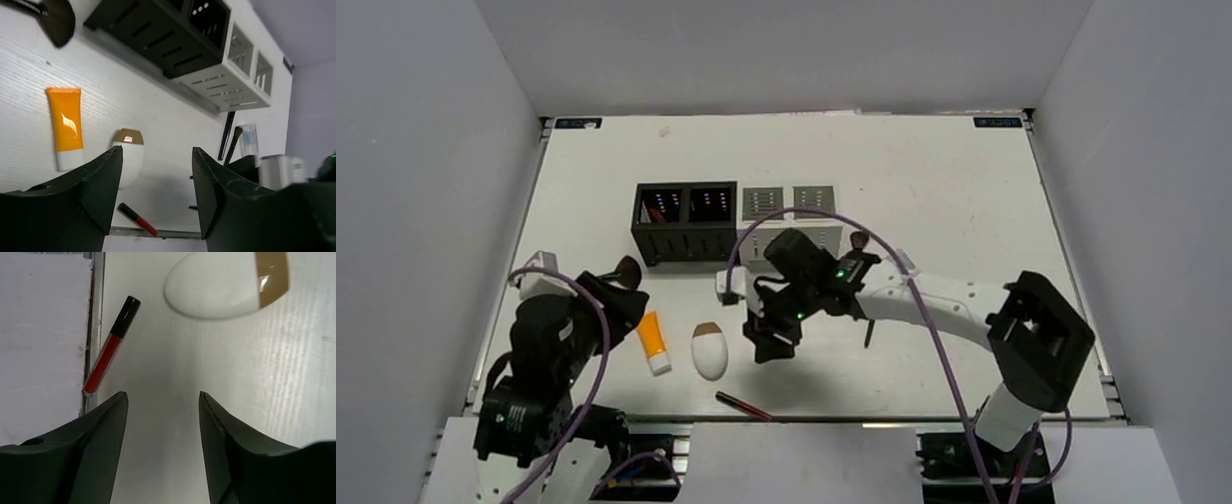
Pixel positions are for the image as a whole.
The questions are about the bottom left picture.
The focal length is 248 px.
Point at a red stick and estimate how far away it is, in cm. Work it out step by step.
Location: (111, 352)
Edge pixels: (87, 395), (134, 298)
Size in pixels = √((134 − 87)² + (395 − 298)²) = 108 px
True size ≈ 10.3 cm
Distance from the camera = focal length × true size ÷ size in pixels = 248 × 10.3 ÷ 108 = 23.7 cm
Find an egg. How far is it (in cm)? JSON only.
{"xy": [227, 278], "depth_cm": 19.3}
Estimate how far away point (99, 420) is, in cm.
9.8
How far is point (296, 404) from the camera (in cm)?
21.2
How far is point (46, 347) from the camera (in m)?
0.249
